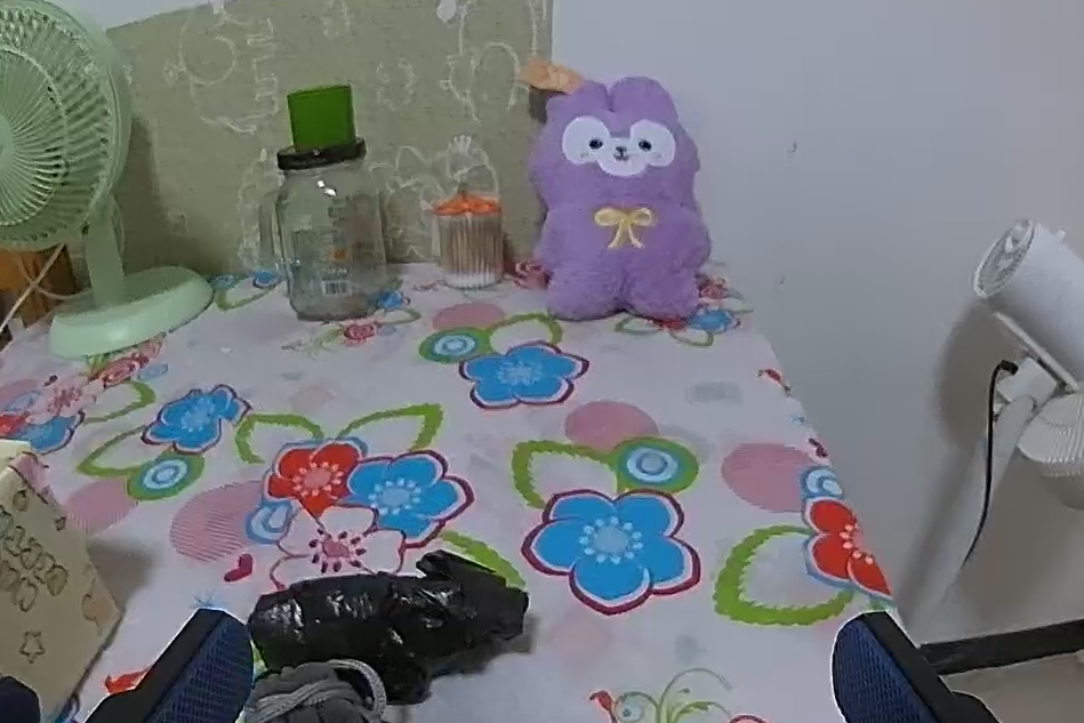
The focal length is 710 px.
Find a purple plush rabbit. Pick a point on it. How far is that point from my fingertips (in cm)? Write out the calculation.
Where the fingertips would meet: pixel (545, 610), depth ≈ 12.9 cm
Purple plush rabbit: pixel (625, 240), depth ≈ 52.0 cm
Ahead = object depth - fingertip depth = 52.0 - 12.9 = 39.1 cm
Right of the fingertips ≈ 6.4 cm
Down from the fingertips ≈ -17.0 cm
Total distance = √(ahead² + right² + down²) = √(39.1² + 6.4² + (-17.0)²) = 43.1 cm
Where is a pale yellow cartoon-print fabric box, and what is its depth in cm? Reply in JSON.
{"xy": [9, 595], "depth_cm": 20.3}
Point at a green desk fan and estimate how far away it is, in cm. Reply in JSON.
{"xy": [22, 90], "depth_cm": 37.5}
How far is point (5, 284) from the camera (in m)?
0.654
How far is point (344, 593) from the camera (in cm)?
24.4
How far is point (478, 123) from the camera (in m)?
0.615
